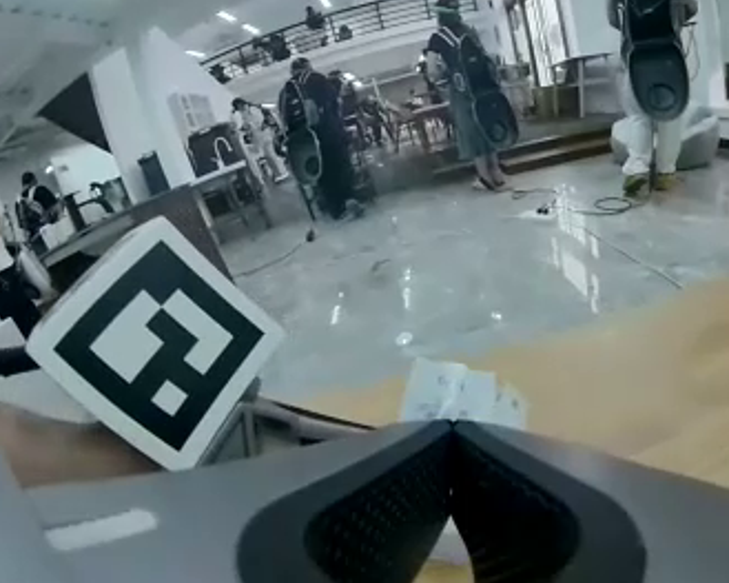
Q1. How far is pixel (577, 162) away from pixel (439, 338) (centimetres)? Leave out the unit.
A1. 235

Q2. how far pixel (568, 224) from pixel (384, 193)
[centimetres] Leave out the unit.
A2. 223

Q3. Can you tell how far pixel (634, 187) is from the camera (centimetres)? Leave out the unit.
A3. 147

